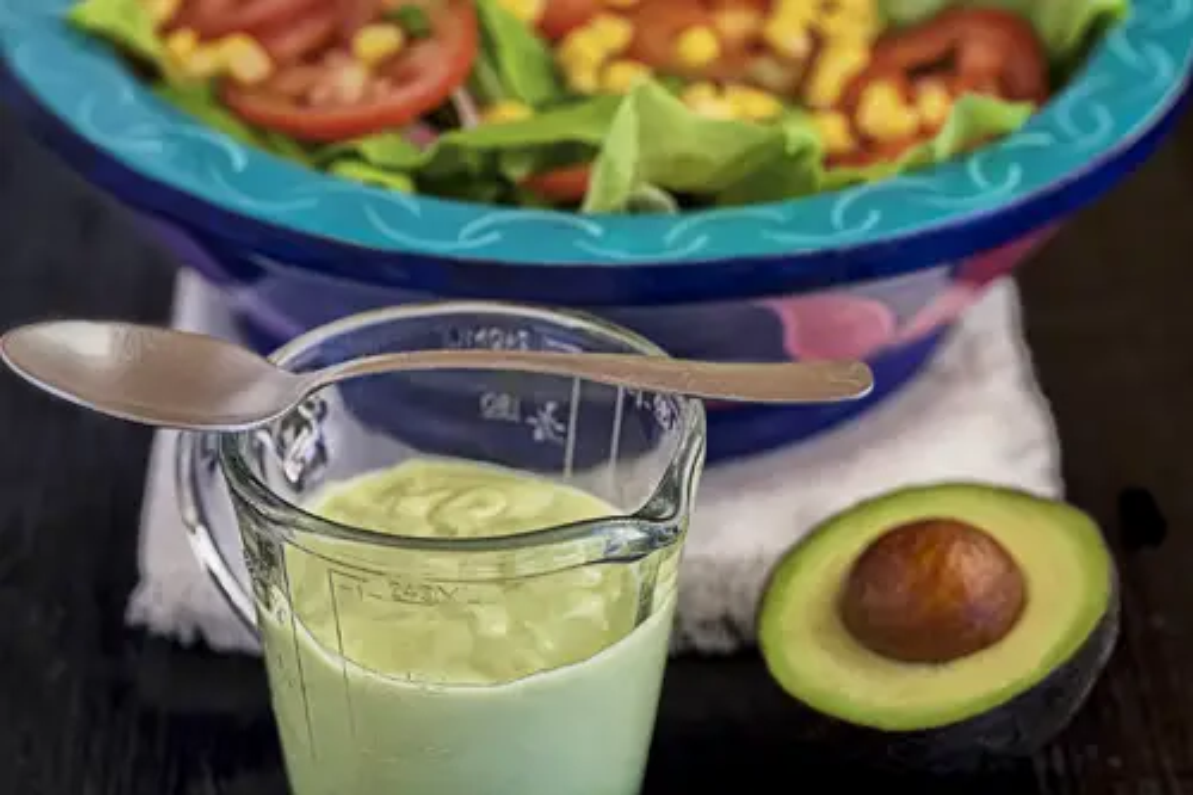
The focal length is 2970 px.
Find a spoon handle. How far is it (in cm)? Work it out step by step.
Position in the image: (643, 371)
Opposite edges: (313, 376), (872, 385)
Span in pixels = sqrt((872 - 313)^2 + (385 - 376)^2) = 559 px
Physical span ≈ 11.7 cm
Distance = focal length * physical span / span in pixels = 2970 * 11.7 / 559 = 62.2 cm
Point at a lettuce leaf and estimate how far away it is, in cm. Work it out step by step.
Position in the image: (697, 153)
Opposite edges: (602, 151), (819, 158)
Span in pixels = sqrt((819 - 602)^2 + (158 - 151)^2) = 217 px
Physical span ≈ 5.3 cm
Distance = focal length * physical span / span in pixels = 2970 * 5.3 / 217 = 72.5 cm
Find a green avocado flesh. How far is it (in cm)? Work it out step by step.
Position in the image: (960, 681)
Opposite edges: (764, 652), (1110, 564)
Span in pixels = sqrt((1110 - 764)^2 + (652 - 564)^2) = 357 px
Physical span ≈ 7.9 cm
Distance = focal length * physical span / span in pixels = 2970 * 7.9 / 357 = 65.7 cm
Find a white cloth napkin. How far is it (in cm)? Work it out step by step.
Position in the image: (736, 495)
Opposite edges: (141, 559), (1051, 430)
Span in pixels = sqrt((1051 - 141)^2 + (559 - 430)^2) = 919 px
Physical span ≈ 23.1 cm
Distance = focal length * physical span / span in pixels = 2970 * 23.1 / 919 = 74.7 cm
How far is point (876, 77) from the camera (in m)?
0.802
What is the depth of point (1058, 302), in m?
0.840
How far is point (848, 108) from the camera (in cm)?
79.9
